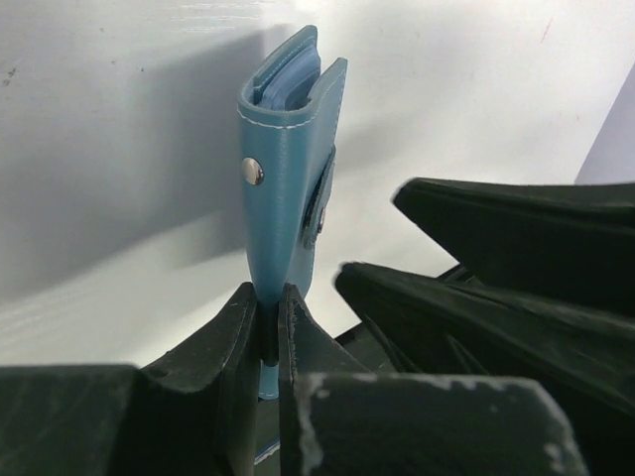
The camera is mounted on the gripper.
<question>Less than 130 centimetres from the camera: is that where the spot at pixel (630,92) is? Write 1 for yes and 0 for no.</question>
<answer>1</answer>
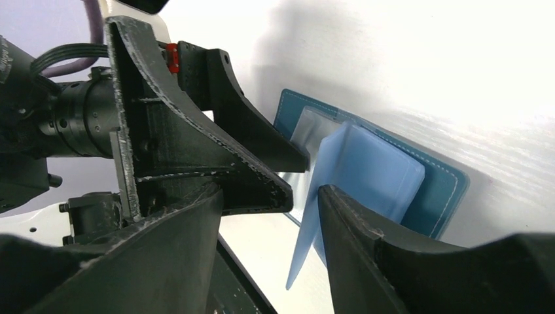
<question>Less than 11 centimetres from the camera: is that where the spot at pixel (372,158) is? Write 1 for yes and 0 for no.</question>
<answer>0</answer>
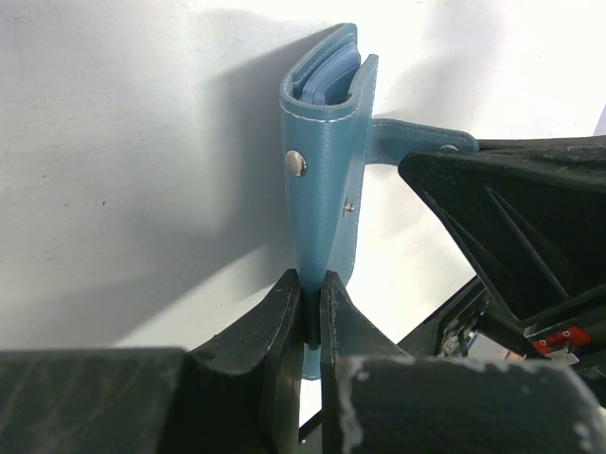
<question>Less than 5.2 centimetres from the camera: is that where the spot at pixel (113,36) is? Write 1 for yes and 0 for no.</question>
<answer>0</answer>
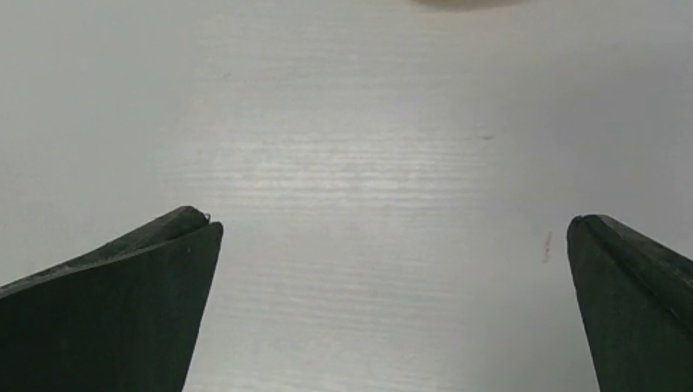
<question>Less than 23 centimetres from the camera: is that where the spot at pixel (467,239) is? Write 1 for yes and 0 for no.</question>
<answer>0</answer>
